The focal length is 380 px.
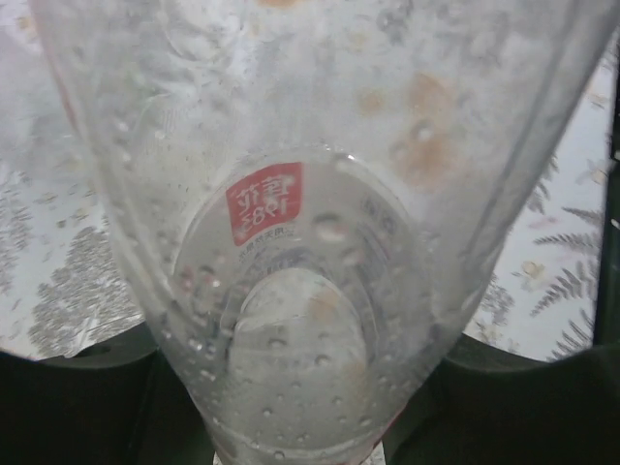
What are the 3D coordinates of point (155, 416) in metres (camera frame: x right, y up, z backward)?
(-0.029, -0.035, -0.074)

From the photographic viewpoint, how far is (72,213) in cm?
25.8

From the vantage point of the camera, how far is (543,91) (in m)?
0.254

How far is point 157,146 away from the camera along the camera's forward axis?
10.15 inches

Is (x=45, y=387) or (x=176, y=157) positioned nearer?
(x=45, y=387)

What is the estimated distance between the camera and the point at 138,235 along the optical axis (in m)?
0.245

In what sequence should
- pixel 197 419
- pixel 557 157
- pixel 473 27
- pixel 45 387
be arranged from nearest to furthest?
1. pixel 45 387
2. pixel 197 419
3. pixel 557 157
4. pixel 473 27

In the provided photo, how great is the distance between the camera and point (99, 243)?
0.827ft

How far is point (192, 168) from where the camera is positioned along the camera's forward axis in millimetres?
252

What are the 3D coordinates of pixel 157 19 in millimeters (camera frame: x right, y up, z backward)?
(-108, 161, -281)

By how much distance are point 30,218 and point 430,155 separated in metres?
0.274

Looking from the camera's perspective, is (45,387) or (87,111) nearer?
(45,387)

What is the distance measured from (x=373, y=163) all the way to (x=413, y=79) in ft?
0.214

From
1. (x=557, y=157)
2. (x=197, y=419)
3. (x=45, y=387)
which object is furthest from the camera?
(x=557, y=157)

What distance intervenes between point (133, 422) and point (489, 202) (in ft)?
0.777

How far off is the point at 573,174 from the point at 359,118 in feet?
0.452

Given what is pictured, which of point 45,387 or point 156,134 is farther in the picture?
point 156,134

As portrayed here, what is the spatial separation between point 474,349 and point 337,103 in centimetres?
21.0

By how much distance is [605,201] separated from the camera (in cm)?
23.1

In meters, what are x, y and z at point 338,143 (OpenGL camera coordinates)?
(0.024, 0.061, -0.250)

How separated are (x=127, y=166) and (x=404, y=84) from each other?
0.195m

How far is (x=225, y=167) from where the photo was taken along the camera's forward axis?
9.92 inches

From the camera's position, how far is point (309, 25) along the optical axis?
0.882ft
